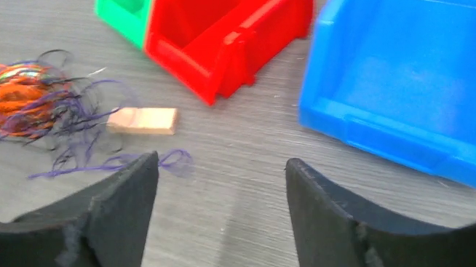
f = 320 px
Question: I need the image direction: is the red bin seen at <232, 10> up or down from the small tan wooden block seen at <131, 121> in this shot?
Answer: up

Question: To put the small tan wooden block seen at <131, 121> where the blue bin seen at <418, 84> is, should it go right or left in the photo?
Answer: right

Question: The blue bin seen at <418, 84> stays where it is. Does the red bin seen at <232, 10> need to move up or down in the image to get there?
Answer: down

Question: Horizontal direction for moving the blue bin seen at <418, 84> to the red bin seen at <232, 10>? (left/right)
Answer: left

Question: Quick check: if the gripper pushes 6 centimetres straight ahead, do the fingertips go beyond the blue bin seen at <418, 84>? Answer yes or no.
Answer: No.

